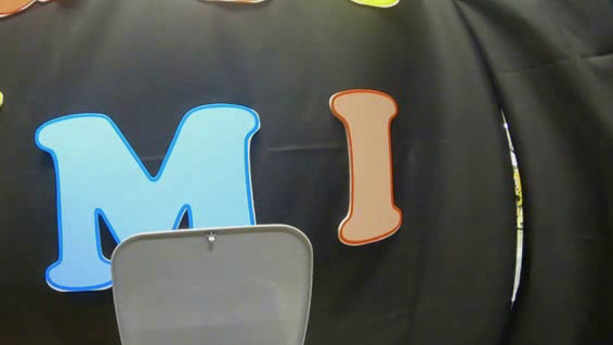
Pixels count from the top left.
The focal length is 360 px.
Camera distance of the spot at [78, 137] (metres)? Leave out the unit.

0.425

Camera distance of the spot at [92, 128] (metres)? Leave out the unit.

0.435

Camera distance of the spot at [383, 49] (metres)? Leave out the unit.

0.663

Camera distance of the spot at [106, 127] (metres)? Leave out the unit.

0.444

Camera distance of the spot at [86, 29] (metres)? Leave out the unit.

0.473

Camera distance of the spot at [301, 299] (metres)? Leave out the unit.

0.310

